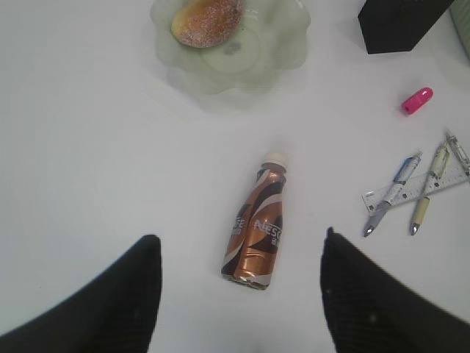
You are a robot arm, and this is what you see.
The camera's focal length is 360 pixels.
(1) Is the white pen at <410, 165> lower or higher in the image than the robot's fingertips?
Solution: Higher
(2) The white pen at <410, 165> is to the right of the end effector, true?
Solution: Yes
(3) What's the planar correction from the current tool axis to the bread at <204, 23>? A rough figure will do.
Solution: 2 inches to the left / 3 inches up
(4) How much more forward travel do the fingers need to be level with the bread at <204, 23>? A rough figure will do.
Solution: 17 inches
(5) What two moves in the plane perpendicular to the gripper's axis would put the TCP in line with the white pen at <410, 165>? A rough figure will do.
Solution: 9 inches to the right / 4 inches down
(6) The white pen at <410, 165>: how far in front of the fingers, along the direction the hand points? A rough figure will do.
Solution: 14 inches
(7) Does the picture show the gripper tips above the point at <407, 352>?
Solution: Yes
